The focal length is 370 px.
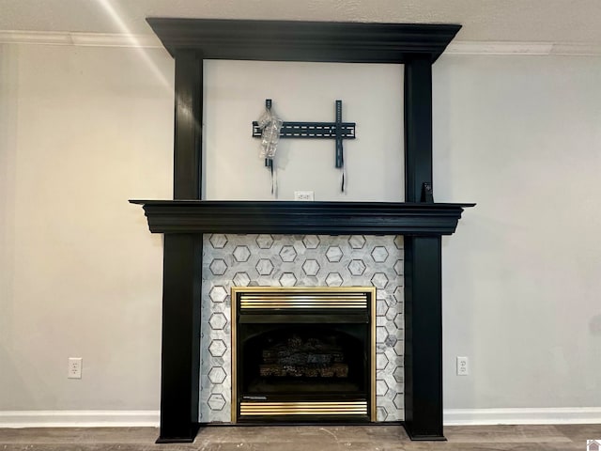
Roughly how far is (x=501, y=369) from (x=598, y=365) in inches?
23.6

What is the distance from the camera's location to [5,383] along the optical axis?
213cm

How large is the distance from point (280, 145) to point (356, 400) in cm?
157

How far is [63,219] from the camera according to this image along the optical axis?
2.16 m

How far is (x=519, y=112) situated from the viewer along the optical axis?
88.3 inches

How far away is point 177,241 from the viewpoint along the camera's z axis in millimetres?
2008

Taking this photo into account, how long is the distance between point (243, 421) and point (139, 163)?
5.34ft

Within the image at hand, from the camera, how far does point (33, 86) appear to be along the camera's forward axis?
7.12ft

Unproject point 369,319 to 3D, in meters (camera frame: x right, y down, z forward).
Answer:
(0.41, 0.56, 2.17)

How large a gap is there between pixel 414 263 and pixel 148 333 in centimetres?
158

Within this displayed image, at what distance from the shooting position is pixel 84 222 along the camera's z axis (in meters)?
2.16

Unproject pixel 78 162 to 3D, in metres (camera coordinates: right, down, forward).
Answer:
(-1.31, -0.37, 2.17)

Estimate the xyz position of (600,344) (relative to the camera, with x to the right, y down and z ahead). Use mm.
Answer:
(1815, 719, 2230)

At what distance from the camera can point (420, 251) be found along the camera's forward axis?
2.04 meters

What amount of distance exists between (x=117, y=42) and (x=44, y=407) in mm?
2164

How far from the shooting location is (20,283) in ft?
7.06

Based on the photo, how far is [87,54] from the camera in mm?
2176

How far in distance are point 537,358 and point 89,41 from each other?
325cm
